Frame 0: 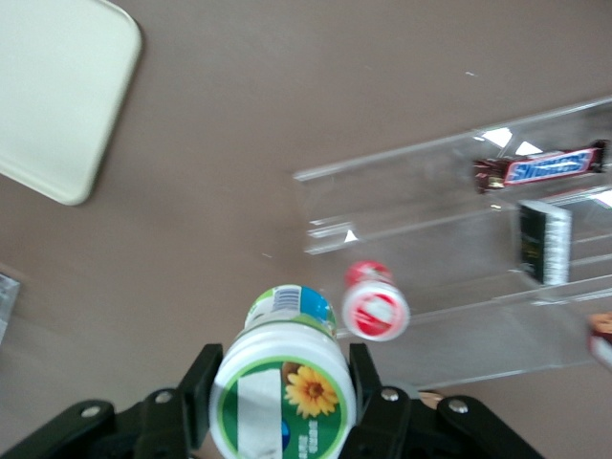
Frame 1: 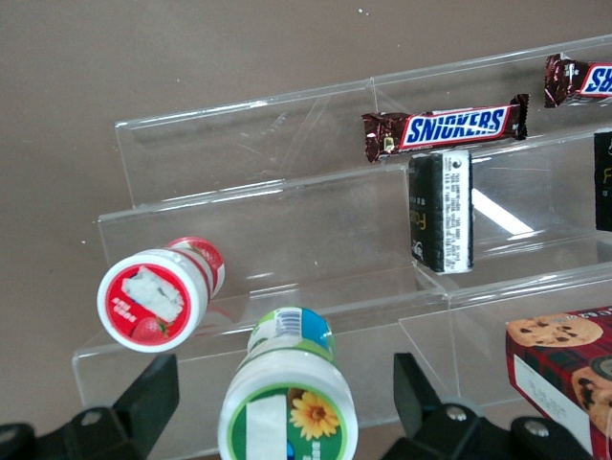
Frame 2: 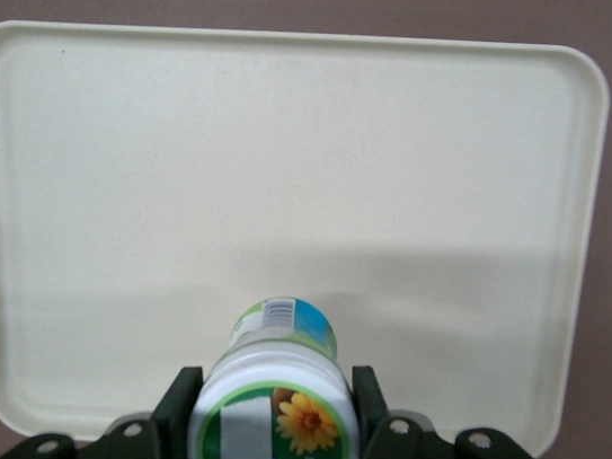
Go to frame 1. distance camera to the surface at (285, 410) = 0.14 metres.
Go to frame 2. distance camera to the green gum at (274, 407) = 0.13 metres.
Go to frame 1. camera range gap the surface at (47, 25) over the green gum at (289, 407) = 0.20 metres.
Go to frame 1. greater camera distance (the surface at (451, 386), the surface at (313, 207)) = The surface at (313, 207).
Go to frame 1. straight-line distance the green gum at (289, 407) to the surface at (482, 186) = 0.30 metres.
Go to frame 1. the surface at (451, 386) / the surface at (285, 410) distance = 0.14 metres.
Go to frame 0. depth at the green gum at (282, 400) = 0.13 metres.
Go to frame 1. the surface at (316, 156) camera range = 0.36 metres.
